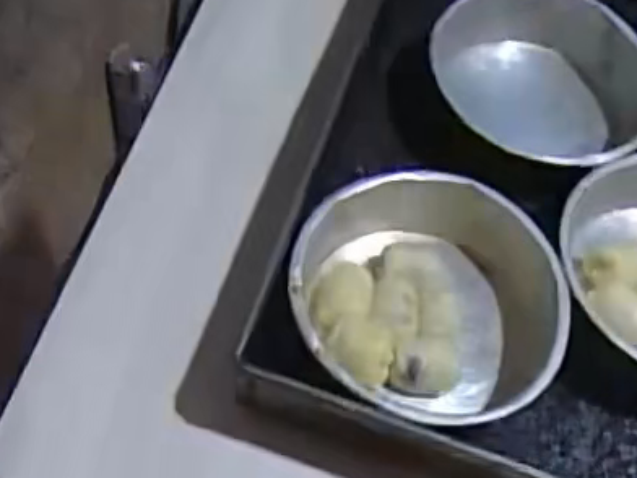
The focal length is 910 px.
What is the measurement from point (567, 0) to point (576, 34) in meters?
0.027

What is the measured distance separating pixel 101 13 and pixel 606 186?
1061 millimetres

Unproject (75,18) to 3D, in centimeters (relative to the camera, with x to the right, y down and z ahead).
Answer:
(-38.6, -35.0, 143.0)

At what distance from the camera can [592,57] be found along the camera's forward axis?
2.211 ft

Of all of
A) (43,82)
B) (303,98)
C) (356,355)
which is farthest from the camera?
(43,82)

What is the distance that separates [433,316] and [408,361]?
0.106 feet

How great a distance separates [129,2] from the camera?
57.37 inches

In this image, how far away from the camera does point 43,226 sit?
1200mm

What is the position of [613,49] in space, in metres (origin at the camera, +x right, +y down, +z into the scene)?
(0.214, -0.138, 0.668)

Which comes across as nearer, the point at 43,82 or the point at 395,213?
the point at 395,213

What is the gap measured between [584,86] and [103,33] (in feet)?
3.203

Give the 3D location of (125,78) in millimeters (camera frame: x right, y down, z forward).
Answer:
(-323, -269, 1515)

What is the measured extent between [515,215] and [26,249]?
81.3 cm

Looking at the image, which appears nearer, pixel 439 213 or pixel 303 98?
pixel 439 213

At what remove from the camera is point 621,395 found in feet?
1.756

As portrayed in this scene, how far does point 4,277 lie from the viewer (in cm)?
116.7

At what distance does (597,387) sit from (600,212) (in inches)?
5.16

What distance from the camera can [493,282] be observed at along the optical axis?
0.588 metres

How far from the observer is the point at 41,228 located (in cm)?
119.9

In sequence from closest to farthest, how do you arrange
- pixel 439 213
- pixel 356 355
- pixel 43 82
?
pixel 356 355 < pixel 439 213 < pixel 43 82

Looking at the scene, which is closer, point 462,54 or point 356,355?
point 356,355

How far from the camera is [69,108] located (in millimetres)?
1456

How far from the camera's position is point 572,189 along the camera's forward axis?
22.56 inches
